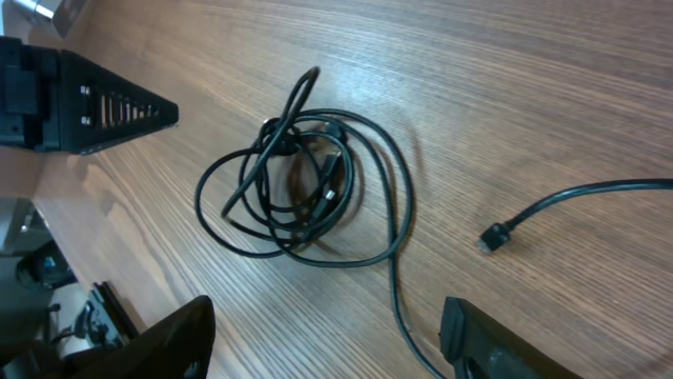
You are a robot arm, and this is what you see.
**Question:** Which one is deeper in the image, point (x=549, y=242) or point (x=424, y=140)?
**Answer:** Point (x=424, y=140).

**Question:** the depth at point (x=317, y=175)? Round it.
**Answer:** 0.35m.

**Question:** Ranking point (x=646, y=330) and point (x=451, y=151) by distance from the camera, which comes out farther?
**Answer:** Point (x=451, y=151).

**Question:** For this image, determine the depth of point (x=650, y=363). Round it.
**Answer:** 0.20m.

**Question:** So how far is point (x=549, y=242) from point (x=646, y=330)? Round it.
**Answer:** 0.07m.

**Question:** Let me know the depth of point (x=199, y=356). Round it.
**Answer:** 0.08m.

